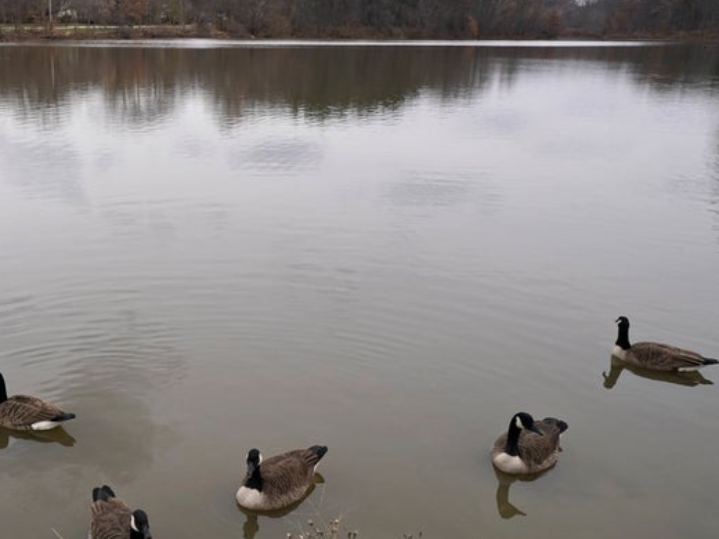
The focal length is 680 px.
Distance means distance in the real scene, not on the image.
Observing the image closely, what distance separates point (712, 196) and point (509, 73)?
3924 centimetres

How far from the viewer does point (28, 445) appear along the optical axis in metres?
8.35

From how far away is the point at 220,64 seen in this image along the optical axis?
56.6m

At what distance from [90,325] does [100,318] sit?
0.27m

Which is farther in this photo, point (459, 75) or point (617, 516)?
point (459, 75)

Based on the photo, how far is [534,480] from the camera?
8.27m

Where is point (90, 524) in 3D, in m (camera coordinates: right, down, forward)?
(-2.84, 2.69, 7.01)

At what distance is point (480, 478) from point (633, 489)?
1761mm

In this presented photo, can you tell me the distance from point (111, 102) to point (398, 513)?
31677 millimetres

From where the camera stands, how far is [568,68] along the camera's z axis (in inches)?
2579

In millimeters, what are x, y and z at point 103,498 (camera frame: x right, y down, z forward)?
(-2729, 2432, 7071)

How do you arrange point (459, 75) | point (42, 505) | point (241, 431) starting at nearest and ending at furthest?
1. point (42, 505)
2. point (241, 431)
3. point (459, 75)

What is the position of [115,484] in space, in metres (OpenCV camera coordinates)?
(-2.83, 2.49, 7.72)

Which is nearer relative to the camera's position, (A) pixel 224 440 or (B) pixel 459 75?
(A) pixel 224 440

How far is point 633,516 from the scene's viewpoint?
25.4ft

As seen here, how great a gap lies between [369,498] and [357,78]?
44356 mm

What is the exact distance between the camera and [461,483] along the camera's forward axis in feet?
26.7

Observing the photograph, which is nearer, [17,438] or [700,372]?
[17,438]

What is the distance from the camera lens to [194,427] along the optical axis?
8739mm

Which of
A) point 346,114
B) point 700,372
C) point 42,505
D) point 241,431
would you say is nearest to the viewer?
point 42,505

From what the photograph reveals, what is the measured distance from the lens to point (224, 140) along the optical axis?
25.7m

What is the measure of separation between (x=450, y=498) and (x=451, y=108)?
99.4ft

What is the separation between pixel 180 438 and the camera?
8520mm
